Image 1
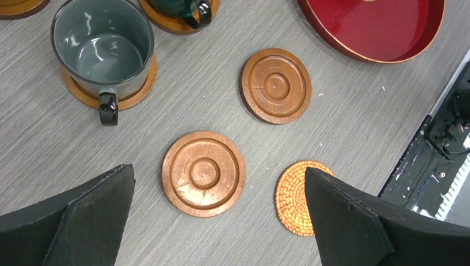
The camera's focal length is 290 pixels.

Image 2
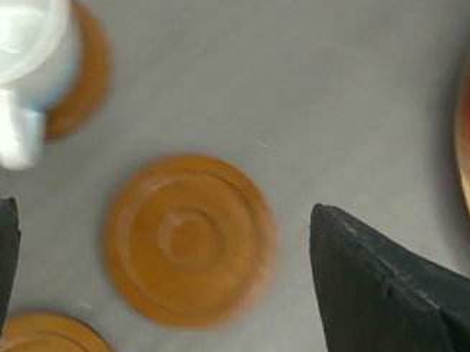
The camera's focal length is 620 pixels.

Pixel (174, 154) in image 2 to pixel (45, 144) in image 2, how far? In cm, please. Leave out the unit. 8.7
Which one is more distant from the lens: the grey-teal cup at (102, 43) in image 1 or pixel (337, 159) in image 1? pixel (337, 159) in image 1
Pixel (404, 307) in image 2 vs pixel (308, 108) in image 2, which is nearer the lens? pixel (404, 307) in image 2
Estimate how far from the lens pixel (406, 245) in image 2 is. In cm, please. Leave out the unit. 41.7
